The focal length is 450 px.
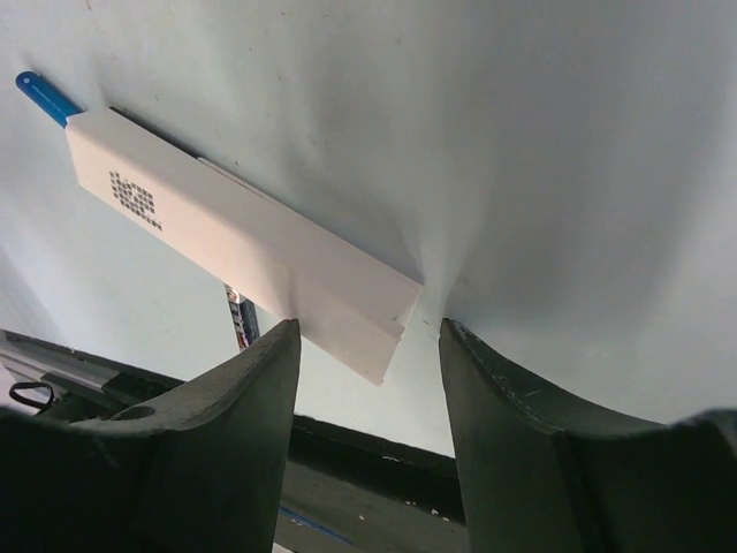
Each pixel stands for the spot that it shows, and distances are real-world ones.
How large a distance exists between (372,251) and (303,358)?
0.080 metres

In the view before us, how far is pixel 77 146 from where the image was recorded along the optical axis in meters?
0.170

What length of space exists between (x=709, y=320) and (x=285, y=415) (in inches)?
4.22

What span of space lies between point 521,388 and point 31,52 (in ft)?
0.811

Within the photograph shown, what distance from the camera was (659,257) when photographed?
102mm

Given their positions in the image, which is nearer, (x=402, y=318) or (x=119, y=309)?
(x=402, y=318)

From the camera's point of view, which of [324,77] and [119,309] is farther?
[119,309]

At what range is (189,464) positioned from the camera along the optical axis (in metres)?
0.061

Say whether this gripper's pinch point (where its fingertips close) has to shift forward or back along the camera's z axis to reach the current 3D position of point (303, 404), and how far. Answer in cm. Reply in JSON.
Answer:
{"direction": "forward", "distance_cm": 8.1}

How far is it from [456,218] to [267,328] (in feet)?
0.387

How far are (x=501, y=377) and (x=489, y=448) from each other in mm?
15

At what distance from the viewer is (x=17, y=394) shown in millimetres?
475

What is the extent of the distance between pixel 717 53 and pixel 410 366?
125mm

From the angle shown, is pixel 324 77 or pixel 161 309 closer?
pixel 324 77

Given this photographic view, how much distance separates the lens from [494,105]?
0.104m

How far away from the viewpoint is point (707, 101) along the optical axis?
8.3 centimetres

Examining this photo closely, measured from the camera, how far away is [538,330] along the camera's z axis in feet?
0.425

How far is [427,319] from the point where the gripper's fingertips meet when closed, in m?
0.020

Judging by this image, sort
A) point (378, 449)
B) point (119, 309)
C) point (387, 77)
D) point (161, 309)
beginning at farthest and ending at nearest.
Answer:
point (119, 309) > point (161, 309) > point (378, 449) > point (387, 77)

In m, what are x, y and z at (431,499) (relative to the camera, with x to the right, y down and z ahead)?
(0.027, 0.105, 0.213)

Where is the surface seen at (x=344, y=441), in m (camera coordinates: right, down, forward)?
(-0.016, 0.089, 0.245)

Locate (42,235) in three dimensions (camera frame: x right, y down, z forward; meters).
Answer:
(-0.233, -0.031, 0.312)

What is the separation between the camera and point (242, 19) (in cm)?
13.0

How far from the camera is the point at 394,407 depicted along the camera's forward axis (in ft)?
0.616

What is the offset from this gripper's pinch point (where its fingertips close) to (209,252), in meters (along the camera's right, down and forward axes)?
(-0.057, -0.026, 0.009)

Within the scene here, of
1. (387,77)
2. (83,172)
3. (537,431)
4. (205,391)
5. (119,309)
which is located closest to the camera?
(537,431)

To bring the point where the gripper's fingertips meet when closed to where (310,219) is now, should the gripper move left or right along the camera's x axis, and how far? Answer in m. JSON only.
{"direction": "left", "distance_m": 0.021}
